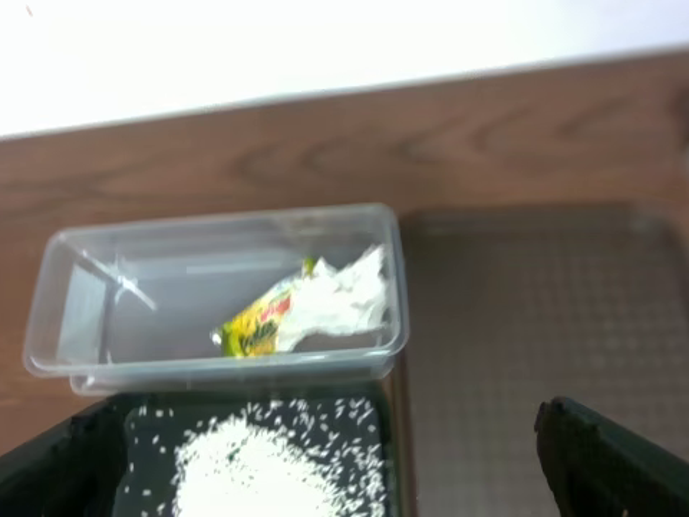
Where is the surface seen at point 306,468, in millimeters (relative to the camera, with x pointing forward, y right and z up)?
(424, -35, -192)

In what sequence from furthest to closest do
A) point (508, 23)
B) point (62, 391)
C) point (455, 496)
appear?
point (508, 23) > point (62, 391) > point (455, 496)

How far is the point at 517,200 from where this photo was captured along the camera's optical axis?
523mm

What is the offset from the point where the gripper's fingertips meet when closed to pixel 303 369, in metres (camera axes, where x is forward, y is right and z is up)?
(0.313, -0.032, -0.064)

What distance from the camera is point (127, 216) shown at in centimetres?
54.4

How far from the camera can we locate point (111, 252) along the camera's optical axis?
0.455 metres

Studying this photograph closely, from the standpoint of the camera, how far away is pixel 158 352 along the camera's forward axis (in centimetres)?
47.3

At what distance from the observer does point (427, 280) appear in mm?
489

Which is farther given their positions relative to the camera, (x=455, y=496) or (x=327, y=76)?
(x=327, y=76)

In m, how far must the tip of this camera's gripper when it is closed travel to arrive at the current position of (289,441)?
0.368

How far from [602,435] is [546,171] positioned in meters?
0.513

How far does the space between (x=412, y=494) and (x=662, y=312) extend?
0.302m

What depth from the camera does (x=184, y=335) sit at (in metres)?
0.478

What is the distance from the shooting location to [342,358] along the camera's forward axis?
364mm

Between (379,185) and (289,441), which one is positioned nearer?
(289,441)

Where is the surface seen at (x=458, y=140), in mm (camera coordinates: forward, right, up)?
(561, 136, 141)

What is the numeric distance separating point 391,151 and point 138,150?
0.318 meters

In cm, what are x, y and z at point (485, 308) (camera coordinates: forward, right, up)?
(47.5, 14.2, -5.0)

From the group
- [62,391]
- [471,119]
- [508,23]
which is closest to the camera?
[62,391]

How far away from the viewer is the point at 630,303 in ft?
1.542

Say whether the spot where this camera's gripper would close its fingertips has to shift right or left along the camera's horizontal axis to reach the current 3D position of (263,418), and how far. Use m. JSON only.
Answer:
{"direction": "left", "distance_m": 0.074}

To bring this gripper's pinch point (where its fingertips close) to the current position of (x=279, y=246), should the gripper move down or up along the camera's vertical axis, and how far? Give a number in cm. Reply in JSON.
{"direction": "up", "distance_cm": 4.6}

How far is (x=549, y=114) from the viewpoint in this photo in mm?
569

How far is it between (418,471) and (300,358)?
159mm

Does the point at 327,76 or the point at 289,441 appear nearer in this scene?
the point at 289,441

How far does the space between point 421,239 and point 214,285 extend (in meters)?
0.228

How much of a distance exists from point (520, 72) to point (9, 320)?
0.675 meters
